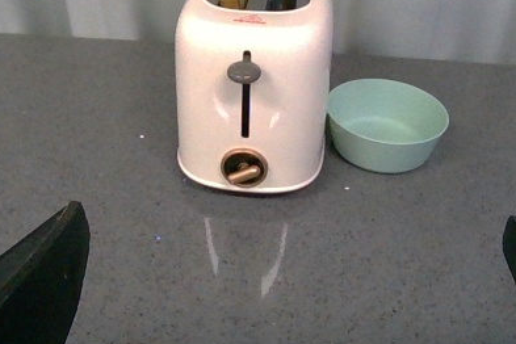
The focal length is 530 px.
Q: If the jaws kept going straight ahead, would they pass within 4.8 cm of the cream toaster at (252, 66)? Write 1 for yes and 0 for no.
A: 0
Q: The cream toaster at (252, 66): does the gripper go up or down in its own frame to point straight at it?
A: down
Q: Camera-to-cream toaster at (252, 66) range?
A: 37 cm
